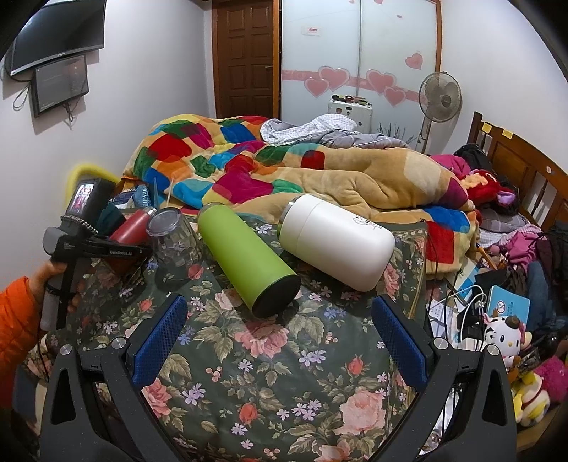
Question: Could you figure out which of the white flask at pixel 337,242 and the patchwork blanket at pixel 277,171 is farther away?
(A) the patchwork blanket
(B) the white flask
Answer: (A) the patchwork blanket

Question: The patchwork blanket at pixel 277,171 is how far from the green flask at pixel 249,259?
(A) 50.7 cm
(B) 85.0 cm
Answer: (A) 50.7 cm

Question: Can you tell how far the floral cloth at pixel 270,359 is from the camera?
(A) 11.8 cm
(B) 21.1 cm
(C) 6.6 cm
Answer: (B) 21.1 cm

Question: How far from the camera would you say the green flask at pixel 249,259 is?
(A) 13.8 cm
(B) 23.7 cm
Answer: (B) 23.7 cm

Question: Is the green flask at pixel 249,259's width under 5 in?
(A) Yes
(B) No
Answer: (A) Yes

